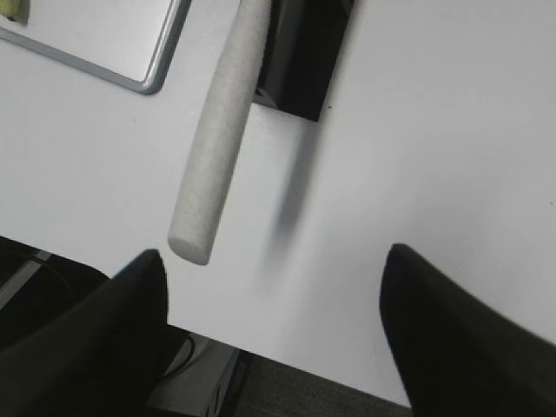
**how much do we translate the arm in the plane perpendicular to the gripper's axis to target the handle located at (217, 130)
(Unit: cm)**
2.2 centimetres left; 2.4 centimetres up

